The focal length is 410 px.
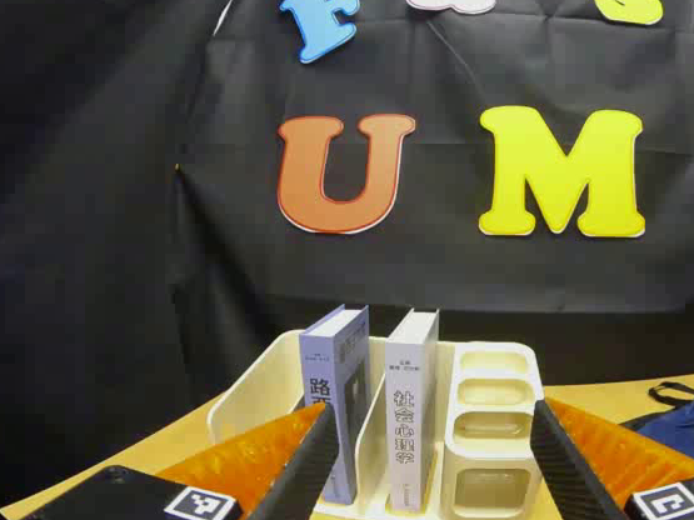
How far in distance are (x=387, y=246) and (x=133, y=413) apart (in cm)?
75.4

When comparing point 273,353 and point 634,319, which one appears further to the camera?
point 634,319

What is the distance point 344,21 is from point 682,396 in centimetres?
121.0

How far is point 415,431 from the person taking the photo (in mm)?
340

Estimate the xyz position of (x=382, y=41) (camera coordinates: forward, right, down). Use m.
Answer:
(0.806, 0.054, -0.573)

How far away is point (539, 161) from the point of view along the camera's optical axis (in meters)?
0.702

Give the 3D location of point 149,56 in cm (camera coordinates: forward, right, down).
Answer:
(80.0, -53.5, -55.0)

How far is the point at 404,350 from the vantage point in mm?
334

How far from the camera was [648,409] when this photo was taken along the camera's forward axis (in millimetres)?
510

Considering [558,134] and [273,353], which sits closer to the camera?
[273,353]

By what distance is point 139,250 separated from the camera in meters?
0.848

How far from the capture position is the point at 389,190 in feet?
2.594

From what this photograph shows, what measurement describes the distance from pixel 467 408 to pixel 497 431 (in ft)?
0.147

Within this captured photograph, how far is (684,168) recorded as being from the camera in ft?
1.926

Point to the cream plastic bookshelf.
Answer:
(489,453)

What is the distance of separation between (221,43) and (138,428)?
1126 millimetres

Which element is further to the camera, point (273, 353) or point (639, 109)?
point (639, 109)

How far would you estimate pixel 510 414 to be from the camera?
34.9 centimetres
